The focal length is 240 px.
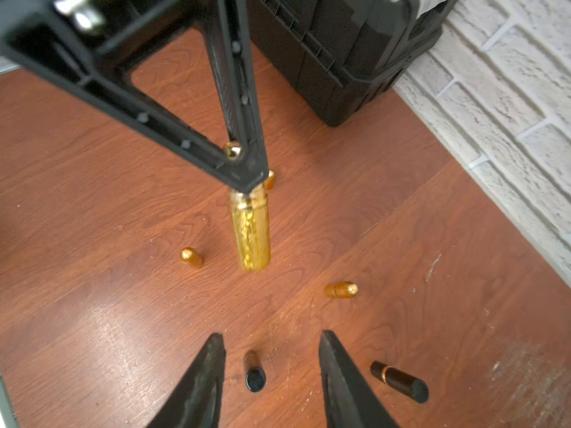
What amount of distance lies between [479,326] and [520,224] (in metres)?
0.21

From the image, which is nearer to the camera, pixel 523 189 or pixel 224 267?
pixel 224 267

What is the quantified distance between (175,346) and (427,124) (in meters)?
0.56

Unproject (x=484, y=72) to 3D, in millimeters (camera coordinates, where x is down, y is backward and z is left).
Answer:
(-210, -394, -315)

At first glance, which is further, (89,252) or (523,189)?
(523,189)

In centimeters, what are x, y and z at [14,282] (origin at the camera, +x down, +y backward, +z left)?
(7.8, -27.8, 32.9)

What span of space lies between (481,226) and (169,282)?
50.0 centimetres

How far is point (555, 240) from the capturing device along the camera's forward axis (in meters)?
0.43

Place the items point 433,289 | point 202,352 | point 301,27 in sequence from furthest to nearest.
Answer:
point 433,289
point 301,27
point 202,352

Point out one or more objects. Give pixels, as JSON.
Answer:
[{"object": "lipstick", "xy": [250, 230]}]

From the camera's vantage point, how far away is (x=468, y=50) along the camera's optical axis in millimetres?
396

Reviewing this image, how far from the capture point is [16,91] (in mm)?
346

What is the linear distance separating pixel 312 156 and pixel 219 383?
358mm

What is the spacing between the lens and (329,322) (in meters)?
0.33

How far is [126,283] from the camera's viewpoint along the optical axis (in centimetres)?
30.0

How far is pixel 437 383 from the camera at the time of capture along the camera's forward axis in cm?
33.7

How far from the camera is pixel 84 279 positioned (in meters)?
0.29

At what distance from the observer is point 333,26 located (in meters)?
0.31
